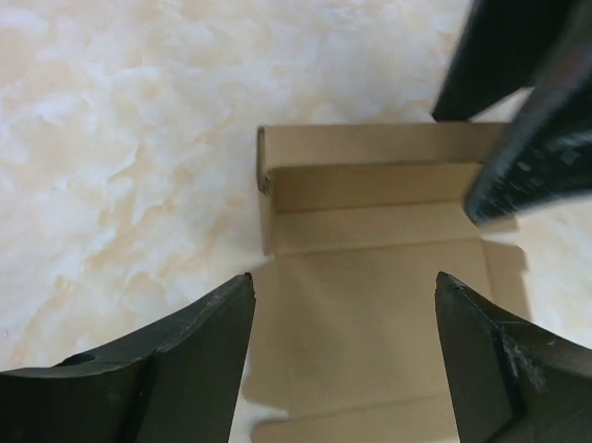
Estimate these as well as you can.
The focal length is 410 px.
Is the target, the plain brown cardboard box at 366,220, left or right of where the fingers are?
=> The plain brown cardboard box at 366,220? right.
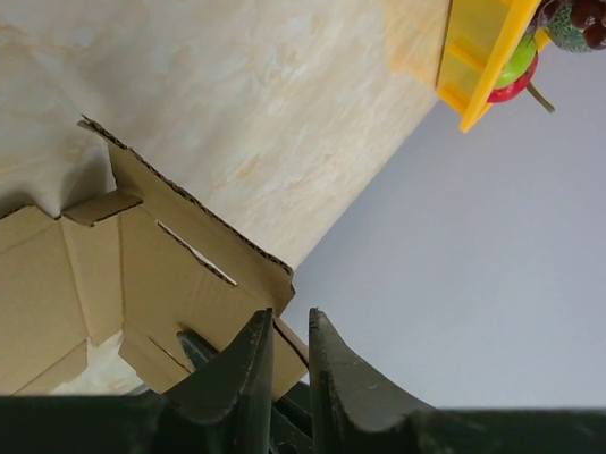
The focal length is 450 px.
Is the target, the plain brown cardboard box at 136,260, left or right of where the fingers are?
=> The plain brown cardboard box at 136,260? left.
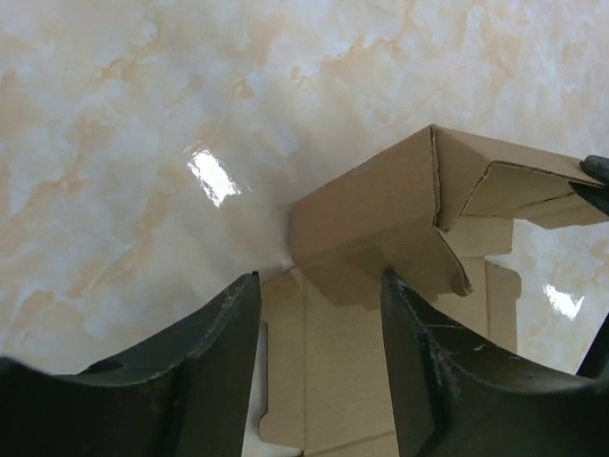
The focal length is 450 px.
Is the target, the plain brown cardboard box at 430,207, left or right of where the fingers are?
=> The plain brown cardboard box at 430,207? right.
